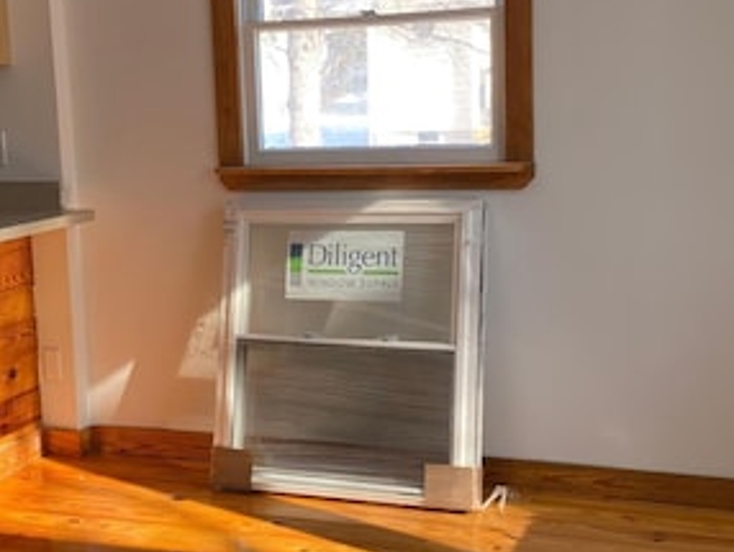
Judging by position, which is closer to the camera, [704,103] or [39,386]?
[704,103]

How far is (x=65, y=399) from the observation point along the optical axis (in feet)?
13.5

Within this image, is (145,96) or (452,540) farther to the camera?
(145,96)

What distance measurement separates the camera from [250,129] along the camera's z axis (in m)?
3.82

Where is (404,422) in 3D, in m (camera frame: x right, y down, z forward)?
(0.11, 0.46, 3.66)

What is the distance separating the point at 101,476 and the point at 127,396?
1.04 ft

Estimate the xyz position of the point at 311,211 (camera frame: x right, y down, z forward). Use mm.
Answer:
(-180, -207, 3730)

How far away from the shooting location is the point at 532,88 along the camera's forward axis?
347cm

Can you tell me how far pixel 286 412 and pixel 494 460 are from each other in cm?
68

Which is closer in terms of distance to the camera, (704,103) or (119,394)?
(704,103)

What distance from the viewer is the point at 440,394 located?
361cm

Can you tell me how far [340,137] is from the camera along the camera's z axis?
3.75 m

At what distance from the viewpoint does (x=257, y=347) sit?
3797 mm

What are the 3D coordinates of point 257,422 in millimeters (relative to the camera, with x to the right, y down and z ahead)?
(-359, 478, 3792)

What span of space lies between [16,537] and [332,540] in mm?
933

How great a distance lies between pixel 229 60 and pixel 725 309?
5.61 feet

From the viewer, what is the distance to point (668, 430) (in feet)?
11.6

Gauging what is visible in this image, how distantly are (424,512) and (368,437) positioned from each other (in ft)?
1.04

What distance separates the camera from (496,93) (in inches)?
139

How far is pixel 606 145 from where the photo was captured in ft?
11.3

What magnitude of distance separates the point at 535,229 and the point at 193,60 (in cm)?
125
